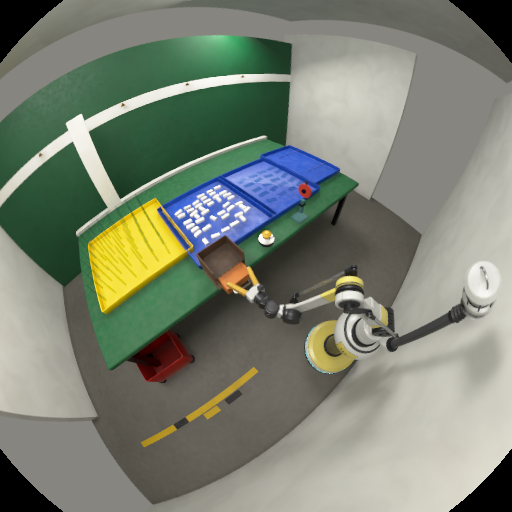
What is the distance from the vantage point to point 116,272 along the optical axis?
1.24 meters

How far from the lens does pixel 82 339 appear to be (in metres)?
1.52

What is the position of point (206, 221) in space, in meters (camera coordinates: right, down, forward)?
(-0.405, -0.282, 1.527)

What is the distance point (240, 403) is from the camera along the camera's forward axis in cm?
132.2

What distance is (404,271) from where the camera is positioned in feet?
6.72

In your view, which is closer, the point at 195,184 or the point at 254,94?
the point at 195,184

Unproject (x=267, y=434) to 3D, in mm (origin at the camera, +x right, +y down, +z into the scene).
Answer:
(98, 1521, 1144)

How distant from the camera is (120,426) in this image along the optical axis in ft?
3.38

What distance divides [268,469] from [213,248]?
1.58 m

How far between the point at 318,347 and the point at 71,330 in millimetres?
2922

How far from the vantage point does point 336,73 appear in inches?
70.67

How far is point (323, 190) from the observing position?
1791mm

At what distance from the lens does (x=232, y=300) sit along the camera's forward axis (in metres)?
1.90

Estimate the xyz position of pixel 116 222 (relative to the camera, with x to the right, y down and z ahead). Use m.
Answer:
(-1.342, -0.322, 1.501)

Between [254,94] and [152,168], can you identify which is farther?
[254,94]

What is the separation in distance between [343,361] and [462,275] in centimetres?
109.4

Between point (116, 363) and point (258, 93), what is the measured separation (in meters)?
3.64

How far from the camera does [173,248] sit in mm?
1371

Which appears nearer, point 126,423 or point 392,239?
point 126,423

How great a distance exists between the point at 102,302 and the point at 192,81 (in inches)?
100.51

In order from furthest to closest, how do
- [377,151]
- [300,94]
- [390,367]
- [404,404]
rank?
[300,94]
[377,151]
[390,367]
[404,404]

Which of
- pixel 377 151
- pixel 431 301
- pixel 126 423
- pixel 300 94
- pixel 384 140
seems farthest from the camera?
pixel 300 94

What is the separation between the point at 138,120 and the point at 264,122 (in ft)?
6.83
